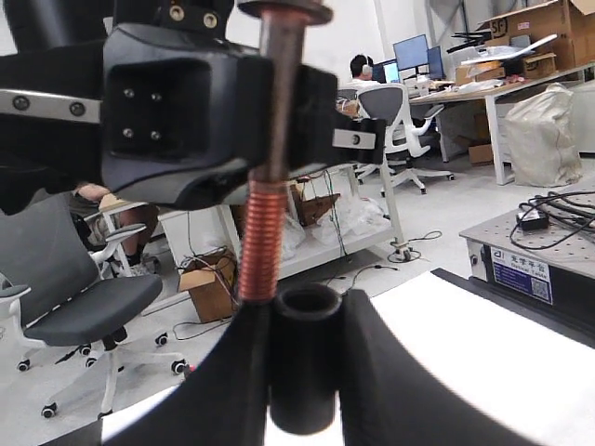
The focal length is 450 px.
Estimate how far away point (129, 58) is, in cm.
12.0
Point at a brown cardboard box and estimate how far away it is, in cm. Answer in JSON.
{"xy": [537, 67], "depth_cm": 358.0}
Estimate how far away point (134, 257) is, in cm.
314.6
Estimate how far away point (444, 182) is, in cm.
379.3
